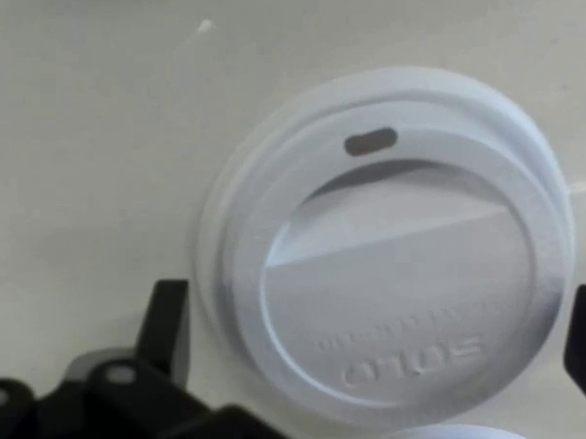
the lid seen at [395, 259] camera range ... 16.6 centimeters
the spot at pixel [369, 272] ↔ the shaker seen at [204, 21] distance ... not in the image
